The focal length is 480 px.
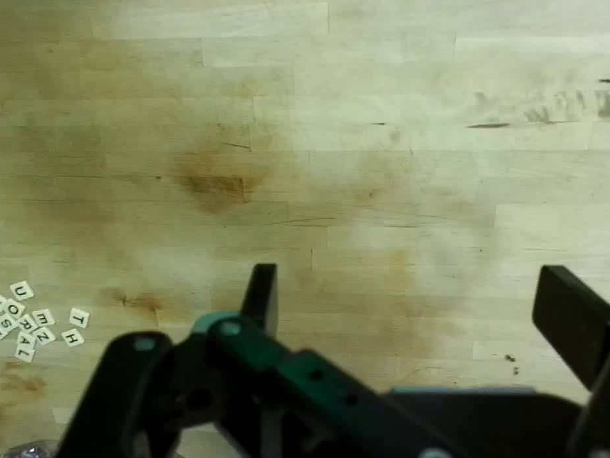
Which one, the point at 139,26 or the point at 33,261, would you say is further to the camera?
the point at 33,261

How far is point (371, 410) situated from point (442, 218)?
0.359 meters

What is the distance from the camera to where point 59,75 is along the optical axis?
418 millimetres

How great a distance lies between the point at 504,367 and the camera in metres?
0.471

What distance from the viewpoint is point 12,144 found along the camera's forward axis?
0.449 m

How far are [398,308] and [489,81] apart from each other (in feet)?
0.712

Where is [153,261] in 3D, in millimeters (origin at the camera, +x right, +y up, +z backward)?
(-149, -32, -477)

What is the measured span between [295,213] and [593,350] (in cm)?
32.7

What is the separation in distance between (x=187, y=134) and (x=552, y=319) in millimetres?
345

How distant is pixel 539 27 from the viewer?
352mm

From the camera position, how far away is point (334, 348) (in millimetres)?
489

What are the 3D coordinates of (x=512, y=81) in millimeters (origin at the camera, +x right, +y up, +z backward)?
(160, 114, -369)

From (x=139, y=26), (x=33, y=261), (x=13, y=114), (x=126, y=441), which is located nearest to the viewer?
(x=126, y=441)

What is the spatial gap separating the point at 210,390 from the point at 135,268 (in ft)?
1.302

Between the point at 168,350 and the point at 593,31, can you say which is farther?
the point at 593,31

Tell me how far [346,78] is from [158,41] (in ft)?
0.512

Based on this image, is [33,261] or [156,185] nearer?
[156,185]

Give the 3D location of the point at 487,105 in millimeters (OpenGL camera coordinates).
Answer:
(144, 97, -379)

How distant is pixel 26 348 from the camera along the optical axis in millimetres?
537

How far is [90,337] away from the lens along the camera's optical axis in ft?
1.717

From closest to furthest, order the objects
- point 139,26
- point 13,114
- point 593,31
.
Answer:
1. point 593,31
2. point 139,26
3. point 13,114

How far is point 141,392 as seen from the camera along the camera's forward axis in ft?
0.307

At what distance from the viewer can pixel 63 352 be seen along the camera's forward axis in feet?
1.758
